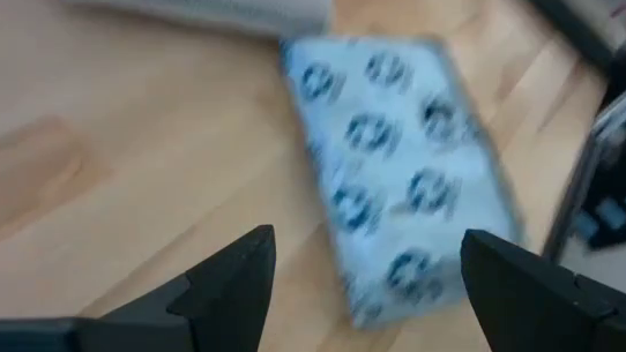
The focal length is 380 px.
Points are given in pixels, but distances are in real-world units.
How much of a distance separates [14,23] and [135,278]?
151mm

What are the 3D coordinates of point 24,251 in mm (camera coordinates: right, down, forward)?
(-125, 33, 168)

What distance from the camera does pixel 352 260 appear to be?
0.198m

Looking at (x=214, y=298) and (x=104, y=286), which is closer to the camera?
(x=214, y=298)

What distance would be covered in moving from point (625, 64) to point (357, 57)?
0.421 metres

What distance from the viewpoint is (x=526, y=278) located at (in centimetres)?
7.2

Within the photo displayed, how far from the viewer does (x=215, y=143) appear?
0.223 metres

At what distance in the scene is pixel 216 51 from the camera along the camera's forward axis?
24.9cm

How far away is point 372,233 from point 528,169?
8.66 inches

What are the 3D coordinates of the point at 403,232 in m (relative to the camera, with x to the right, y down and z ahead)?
(0.049, 0.030, 0.198)

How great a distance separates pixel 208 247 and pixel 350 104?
4.55 inches

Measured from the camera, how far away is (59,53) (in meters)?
0.208

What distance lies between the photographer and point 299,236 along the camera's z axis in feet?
0.721

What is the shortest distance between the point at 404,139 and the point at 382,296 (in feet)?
0.303

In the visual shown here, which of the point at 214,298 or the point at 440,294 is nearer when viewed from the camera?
the point at 214,298

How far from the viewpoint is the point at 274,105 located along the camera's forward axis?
25.0cm

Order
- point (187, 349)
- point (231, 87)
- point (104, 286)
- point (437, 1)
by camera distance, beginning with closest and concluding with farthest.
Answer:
point (187, 349) < point (104, 286) < point (231, 87) < point (437, 1)

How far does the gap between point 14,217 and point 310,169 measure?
0.490ft

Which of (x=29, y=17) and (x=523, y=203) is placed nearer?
(x=29, y=17)

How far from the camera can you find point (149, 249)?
0.187m

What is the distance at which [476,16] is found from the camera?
40.7 cm

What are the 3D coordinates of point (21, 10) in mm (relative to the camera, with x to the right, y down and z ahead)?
(-157, -89, 210)

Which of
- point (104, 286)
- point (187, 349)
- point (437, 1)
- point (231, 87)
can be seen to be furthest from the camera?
point (437, 1)
